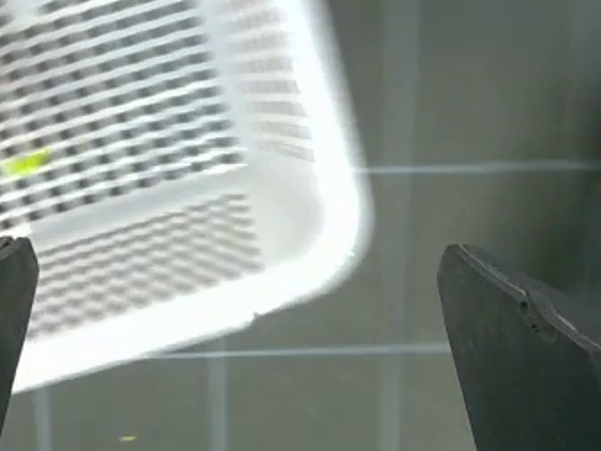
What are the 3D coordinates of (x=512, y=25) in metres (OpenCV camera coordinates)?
(0.117, -0.111, 0.388)

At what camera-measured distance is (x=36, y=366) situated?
299 mm

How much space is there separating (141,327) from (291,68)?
0.13 m

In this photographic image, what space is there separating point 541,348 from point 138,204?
306mm

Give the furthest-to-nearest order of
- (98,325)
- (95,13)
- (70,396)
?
(70,396)
(95,13)
(98,325)

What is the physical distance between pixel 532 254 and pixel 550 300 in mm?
331

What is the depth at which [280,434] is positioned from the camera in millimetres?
436

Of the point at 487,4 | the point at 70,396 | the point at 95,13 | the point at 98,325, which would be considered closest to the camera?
the point at 98,325

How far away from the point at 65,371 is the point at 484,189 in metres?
0.25

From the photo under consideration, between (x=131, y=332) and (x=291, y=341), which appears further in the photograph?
(x=291, y=341)

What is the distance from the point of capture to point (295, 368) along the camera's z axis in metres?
0.43

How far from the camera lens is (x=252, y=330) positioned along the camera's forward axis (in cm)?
41.7

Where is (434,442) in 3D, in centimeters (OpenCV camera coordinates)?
(8.2, 13.3, 44.9)

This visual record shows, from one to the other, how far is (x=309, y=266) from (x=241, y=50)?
0.390 ft

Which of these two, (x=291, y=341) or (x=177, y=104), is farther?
(x=291, y=341)

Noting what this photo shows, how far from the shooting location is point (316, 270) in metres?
0.30

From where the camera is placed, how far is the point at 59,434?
16.54 inches

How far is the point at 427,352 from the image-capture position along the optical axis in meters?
0.43

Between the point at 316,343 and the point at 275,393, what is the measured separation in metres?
0.04

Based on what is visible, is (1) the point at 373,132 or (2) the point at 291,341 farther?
(2) the point at 291,341

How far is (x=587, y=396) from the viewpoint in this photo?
0.09 meters

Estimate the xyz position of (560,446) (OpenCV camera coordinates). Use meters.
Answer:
(0.035, 0.030, 0.099)

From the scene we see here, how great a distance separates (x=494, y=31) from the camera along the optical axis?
387 millimetres
